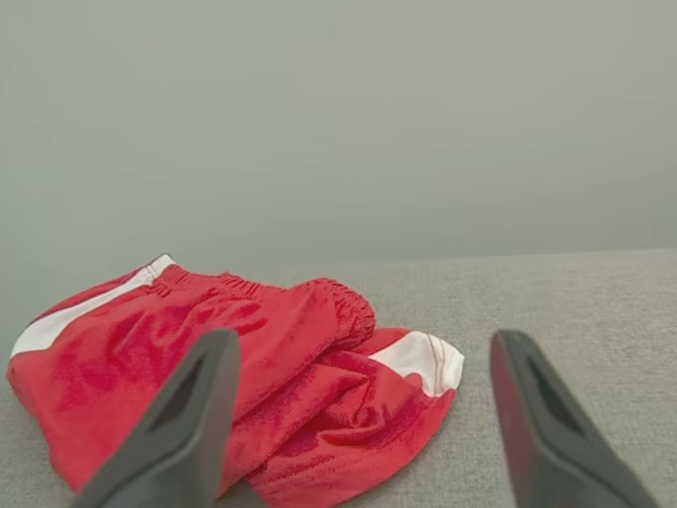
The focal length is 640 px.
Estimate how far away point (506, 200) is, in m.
0.741
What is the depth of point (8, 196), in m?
0.787
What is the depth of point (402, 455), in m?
0.272
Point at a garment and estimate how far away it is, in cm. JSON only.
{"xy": [344, 382], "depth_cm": 28.8}
